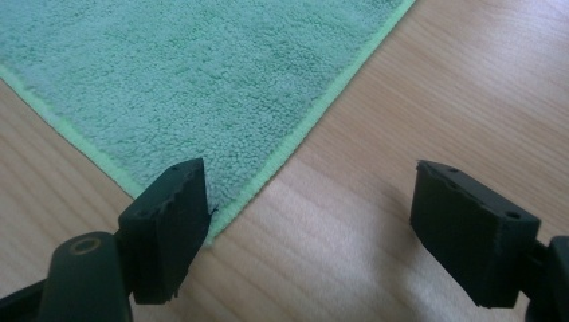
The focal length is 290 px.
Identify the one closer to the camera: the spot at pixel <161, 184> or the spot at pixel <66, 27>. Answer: Of the spot at pixel <161, 184> and the spot at pixel <66, 27>, the one in front from the camera's view is the spot at pixel <161, 184>.
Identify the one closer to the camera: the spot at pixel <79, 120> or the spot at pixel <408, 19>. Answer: Of the spot at pixel <79, 120> and the spot at pixel <408, 19>, the one in front from the camera's view is the spot at pixel <79, 120>.
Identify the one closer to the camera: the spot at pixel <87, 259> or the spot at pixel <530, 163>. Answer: Of the spot at pixel <87, 259> and the spot at pixel <530, 163>, the one in front from the camera's view is the spot at pixel <87, 259>.
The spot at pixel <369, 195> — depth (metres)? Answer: From where the picture was taken, the spot at pixel <369, 195> is about 0.109m away.
